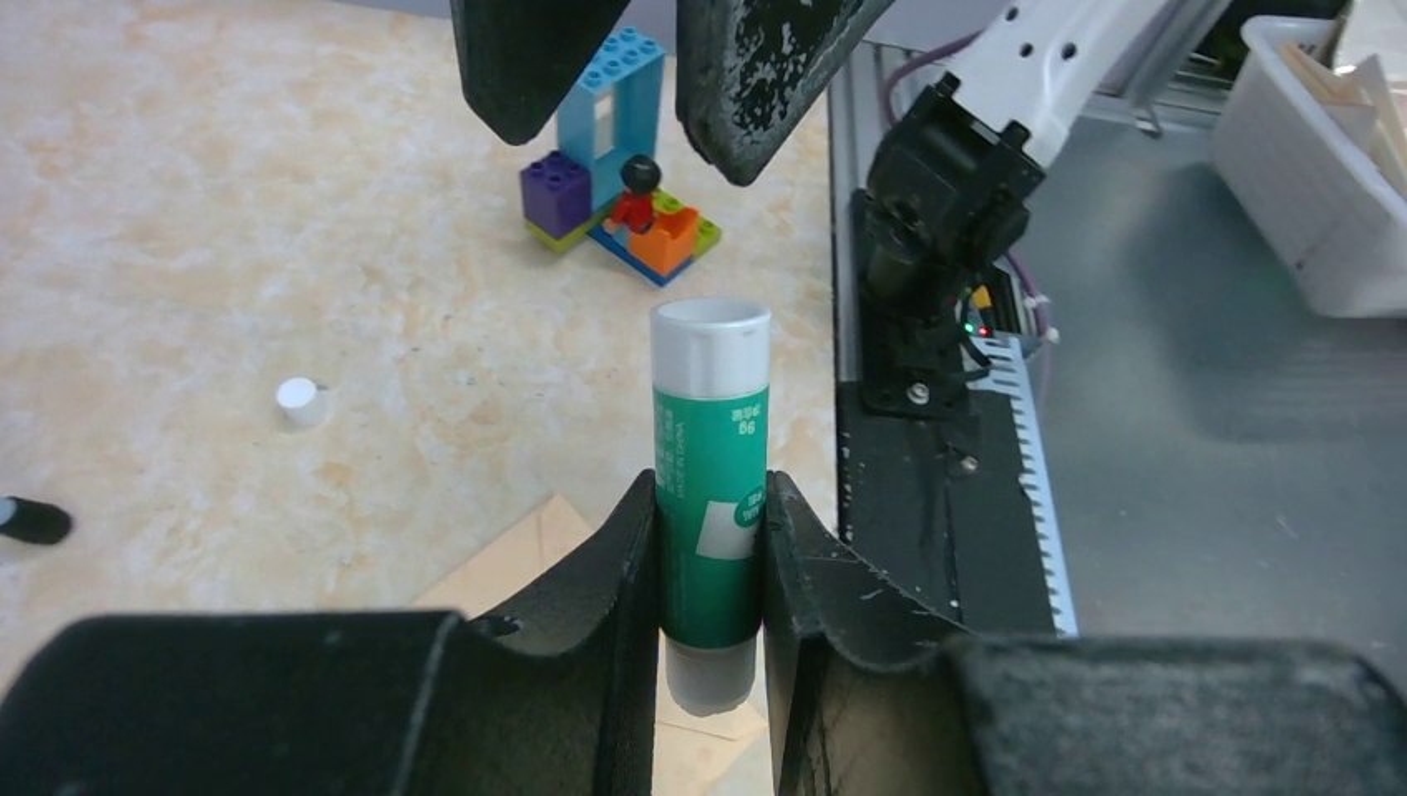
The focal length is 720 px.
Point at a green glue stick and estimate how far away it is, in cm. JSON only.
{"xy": [710, 332], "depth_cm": 10.8}
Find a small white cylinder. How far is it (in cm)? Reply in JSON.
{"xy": [301, 398], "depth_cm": 38.3}
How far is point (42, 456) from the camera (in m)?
0.367
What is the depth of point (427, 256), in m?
0.471
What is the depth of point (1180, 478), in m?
0.456
